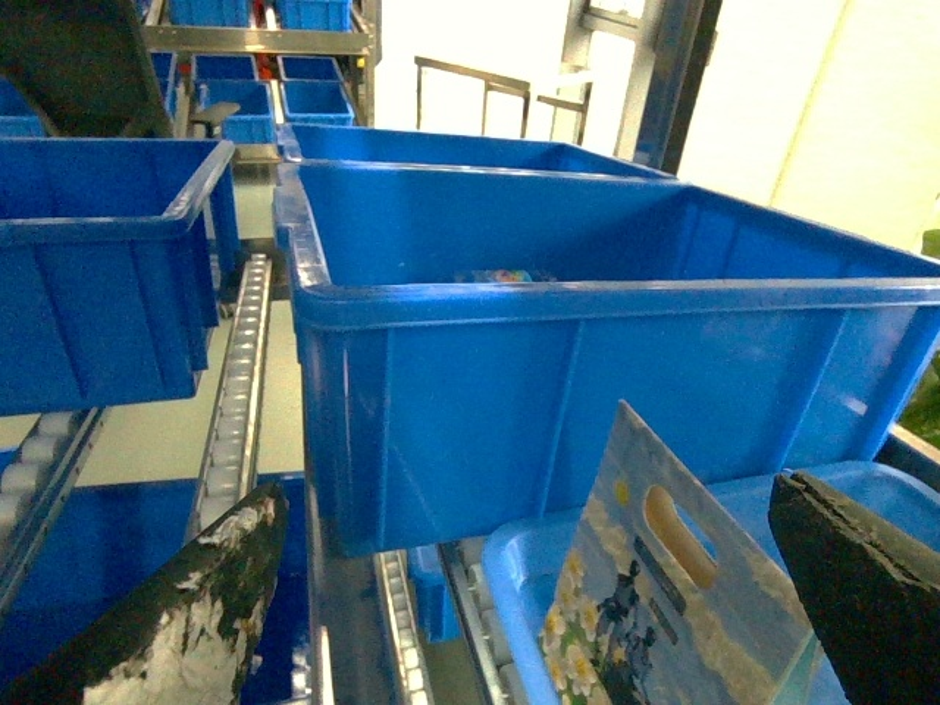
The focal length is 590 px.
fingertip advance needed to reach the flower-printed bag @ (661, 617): 7 centimetres.
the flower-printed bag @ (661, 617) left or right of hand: Right.
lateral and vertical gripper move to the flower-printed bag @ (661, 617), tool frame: 6 centimetres right, 13 centimetres down.
